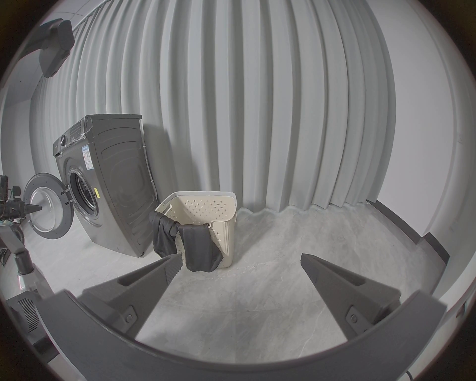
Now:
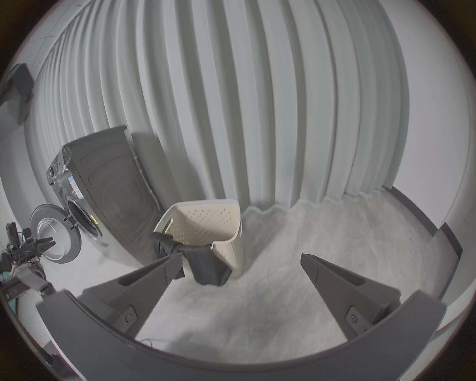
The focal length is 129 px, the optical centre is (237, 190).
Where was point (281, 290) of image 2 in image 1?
[268, 281]
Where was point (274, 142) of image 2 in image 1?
[270, 150]
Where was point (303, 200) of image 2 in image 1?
[291, 206]
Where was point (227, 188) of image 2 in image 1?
[223, 187]
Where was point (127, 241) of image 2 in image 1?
[123, 221]
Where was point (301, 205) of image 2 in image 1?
[289, 211]
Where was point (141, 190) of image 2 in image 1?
[144, 177]
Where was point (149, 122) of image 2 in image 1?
[161, 117]
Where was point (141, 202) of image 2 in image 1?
[142, 187]
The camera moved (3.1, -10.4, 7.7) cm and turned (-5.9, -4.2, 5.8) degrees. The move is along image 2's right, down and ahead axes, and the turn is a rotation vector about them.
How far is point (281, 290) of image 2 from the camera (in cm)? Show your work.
Same point in image 1: (268, 281)
Lens distortion: too large to triangulate
Depth ≈ 51.4 cm
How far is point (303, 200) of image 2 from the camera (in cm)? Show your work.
Same point in image 1: (291, 206)
Lens distortion: small
Corrected for the turn = (291, 206) rotated by (5.9, 4.2, -5.8) degrees = (303, 187)
Shift in y = 187 - 200 = -13 px
Pixels from centre = 187 - 190 = -3 px
Depth = (focal length * move down - pixels from centre * move ahead) / shift = (129 * (-10.4) - (-3) * 7.7) / (-13) = (-1341.6 - (-23.1)) / (-13) = -1318.5 / (-13) = 101.4 cm
